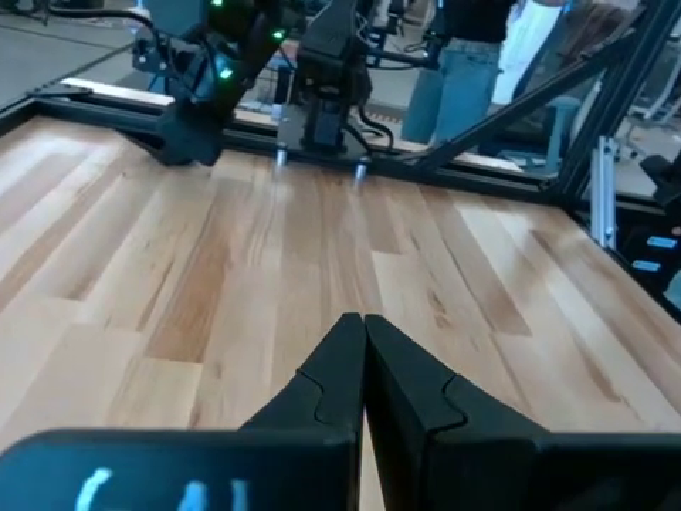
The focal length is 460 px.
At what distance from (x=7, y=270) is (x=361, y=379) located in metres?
0.35

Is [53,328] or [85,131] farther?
[85,131]

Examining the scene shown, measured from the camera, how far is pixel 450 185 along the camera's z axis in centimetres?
66.5

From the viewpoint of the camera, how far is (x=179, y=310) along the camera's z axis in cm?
33.0

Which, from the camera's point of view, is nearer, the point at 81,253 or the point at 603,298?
the point at 81,253

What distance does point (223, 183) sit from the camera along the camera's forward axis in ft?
1.72

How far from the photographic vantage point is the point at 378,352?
86mm

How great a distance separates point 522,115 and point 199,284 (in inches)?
19.71

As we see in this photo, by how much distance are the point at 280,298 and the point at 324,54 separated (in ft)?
1.07

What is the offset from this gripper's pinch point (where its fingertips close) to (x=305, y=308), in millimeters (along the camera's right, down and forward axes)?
(-35, 22, 254)

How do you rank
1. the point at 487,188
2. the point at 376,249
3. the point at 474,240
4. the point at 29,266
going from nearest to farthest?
1. the point at 29,266
2. the point at 376,249
3. the point at 474,240
4. the point at 487,188

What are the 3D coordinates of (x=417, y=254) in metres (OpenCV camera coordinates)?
(0.080, -0.001, 0.480)

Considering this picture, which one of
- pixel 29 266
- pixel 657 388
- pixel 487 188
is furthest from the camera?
pixel 487 188

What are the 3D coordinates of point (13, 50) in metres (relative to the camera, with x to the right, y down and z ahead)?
(-2.642, -1.657, 3.615)

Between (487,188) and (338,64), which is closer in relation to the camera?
(338,64)

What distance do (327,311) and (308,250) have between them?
0.09 m

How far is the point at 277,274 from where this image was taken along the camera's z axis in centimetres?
39.6

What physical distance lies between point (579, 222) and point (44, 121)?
0.73 meters

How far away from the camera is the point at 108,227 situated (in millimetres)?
398

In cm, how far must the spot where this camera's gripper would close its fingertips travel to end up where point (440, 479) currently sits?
5.3

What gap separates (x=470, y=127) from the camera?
0.64 metres

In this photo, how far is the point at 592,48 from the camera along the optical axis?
604 millimetres

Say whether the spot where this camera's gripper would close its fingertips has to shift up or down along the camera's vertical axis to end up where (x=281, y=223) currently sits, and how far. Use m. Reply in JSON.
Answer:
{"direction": "up", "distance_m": 0.053}

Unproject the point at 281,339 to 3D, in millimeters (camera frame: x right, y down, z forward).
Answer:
(-42, 60, 327)

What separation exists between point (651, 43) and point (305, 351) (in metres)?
0.59

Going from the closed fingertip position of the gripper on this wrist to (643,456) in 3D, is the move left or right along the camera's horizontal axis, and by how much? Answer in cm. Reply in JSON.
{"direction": "right", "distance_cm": 1.7}

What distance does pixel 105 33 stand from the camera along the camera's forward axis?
4620 mm
